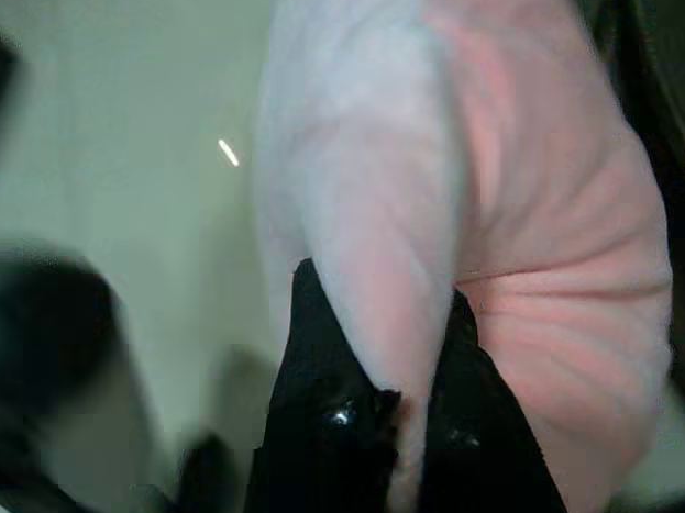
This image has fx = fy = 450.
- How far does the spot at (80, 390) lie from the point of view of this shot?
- about 28 centimeters
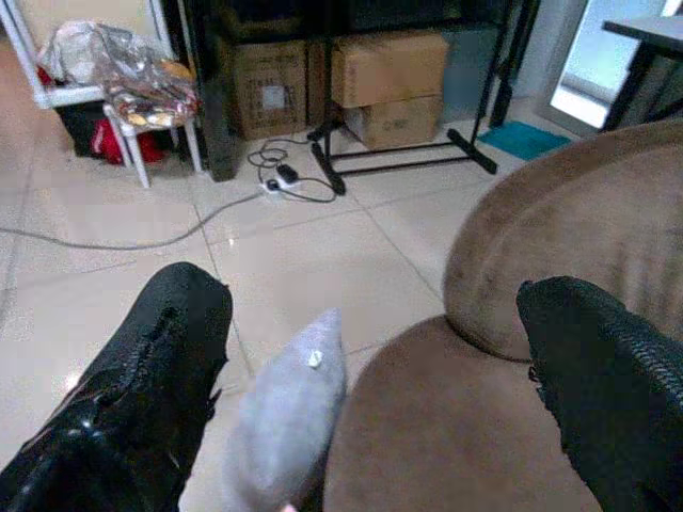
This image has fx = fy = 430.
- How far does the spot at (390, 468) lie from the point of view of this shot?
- about 49 centimeters
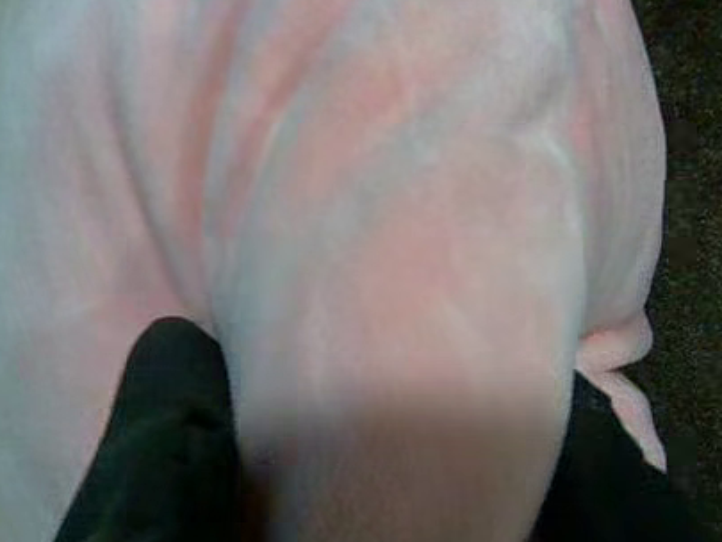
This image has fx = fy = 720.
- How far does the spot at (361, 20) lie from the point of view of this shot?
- about 8 centimeters
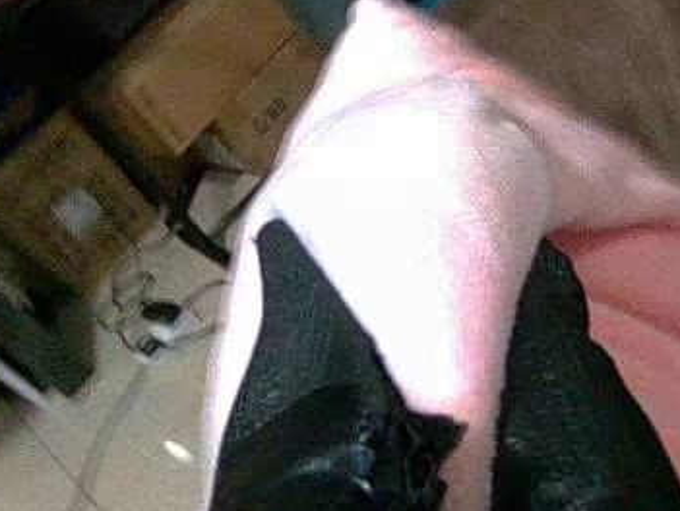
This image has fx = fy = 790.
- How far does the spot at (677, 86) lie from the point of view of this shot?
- about 47 centimeters
